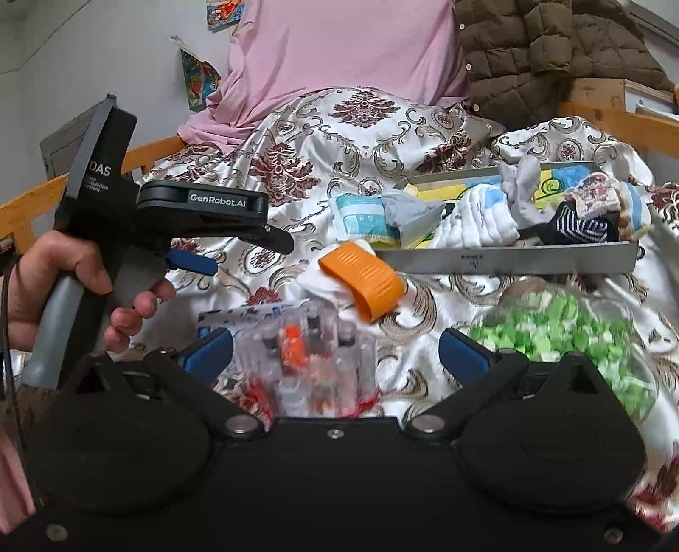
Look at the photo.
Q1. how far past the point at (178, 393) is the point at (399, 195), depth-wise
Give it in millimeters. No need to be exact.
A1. ~325 mm

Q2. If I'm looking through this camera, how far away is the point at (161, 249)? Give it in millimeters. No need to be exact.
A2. ~209 mm

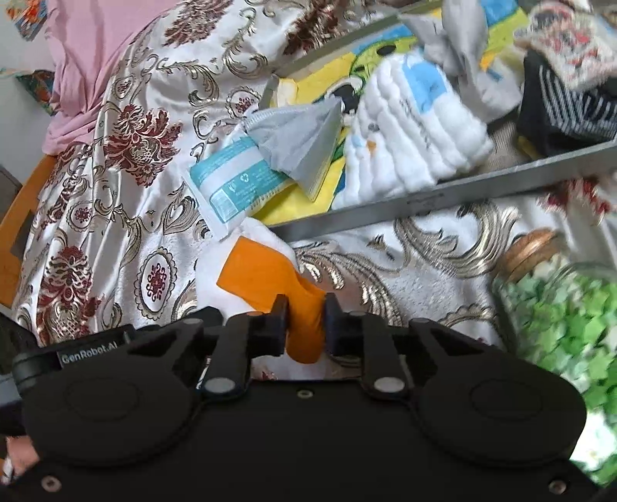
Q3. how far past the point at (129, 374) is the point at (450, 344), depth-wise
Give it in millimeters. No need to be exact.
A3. ~24 mm

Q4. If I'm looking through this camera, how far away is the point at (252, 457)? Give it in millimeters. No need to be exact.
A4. ~37 mm

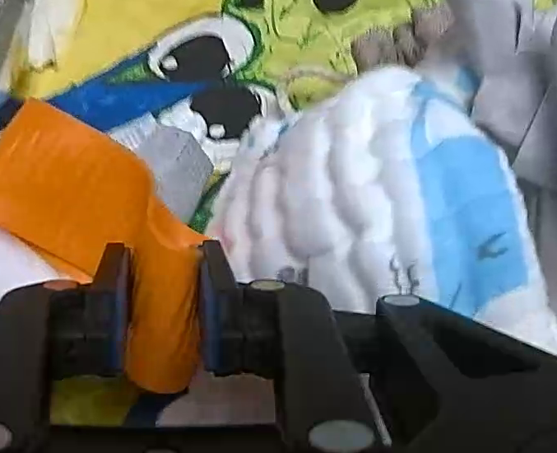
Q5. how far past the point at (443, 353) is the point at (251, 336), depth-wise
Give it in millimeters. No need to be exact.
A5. ~22 mm

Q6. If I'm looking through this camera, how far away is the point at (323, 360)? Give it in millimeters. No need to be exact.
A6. ~79 mm

